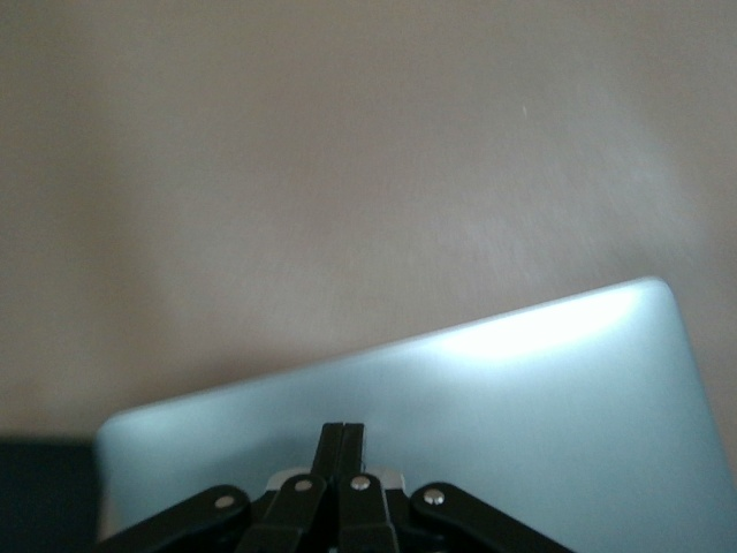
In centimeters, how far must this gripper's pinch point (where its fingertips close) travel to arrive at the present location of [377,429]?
6.7

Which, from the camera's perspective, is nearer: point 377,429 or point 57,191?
point 377,429

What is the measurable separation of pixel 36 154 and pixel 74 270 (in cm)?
7.1

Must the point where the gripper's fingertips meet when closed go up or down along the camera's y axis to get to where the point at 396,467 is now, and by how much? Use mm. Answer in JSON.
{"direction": "down", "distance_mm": 32}

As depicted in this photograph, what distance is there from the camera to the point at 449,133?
0.803 feet

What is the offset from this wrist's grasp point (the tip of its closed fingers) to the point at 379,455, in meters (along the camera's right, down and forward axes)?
(0.014, 0.027, 0.063)

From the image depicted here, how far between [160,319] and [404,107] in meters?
0.178

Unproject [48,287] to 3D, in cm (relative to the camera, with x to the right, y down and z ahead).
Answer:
(-18.0, 0.3, 24.7)

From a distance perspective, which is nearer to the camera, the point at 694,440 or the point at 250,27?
the point at 694,440

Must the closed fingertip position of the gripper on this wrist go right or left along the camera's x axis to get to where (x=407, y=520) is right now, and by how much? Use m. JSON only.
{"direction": "right", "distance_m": 0.019}

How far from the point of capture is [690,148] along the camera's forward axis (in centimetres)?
23.9

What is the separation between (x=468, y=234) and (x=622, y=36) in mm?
141

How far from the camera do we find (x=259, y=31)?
0.831ft

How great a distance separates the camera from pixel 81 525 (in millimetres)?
235

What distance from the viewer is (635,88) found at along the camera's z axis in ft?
0.795

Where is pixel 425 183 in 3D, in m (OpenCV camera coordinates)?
(0.029, -0.053, 0.243)

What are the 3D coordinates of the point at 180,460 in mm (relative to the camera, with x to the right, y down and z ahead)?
(-99, 92, 229)

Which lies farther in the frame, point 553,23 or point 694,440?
point 553,23

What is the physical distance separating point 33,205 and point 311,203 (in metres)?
0.159

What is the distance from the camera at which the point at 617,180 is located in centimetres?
23.9

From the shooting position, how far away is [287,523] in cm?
9.4

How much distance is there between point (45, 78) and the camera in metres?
0.256

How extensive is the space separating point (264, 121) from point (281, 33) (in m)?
0.052

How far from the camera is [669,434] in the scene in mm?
224

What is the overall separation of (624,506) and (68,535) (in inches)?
11.37
